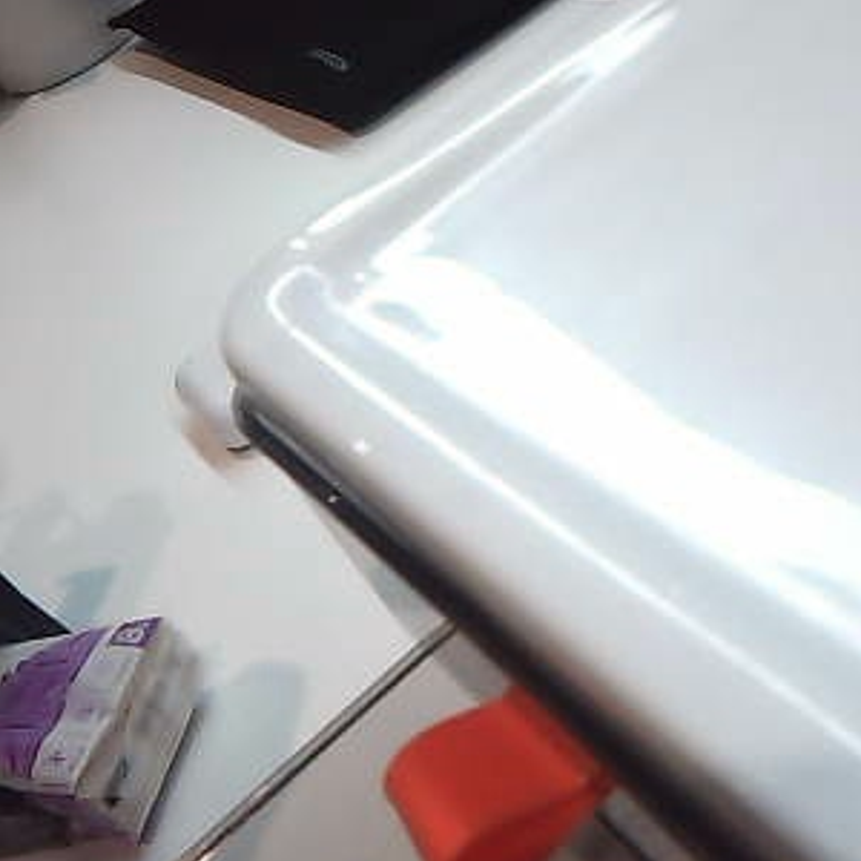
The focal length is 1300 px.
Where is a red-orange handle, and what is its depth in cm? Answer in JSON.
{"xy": [489, 793], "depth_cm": 12.3}
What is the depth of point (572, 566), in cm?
10.1
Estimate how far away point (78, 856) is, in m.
0.329
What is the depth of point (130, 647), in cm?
33.4
